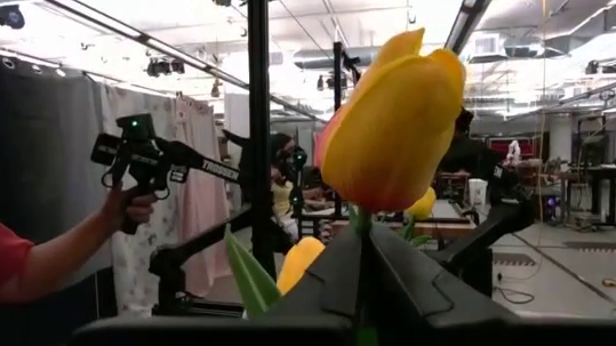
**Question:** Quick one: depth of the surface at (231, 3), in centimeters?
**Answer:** 422.3cm

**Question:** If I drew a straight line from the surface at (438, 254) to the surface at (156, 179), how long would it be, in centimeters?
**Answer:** 62.4cm

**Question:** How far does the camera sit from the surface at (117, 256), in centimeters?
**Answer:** 278.1cm

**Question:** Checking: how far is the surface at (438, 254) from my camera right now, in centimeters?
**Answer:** 77.0cm

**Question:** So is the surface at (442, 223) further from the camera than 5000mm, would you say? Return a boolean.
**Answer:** False

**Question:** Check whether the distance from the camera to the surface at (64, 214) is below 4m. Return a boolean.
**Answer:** True

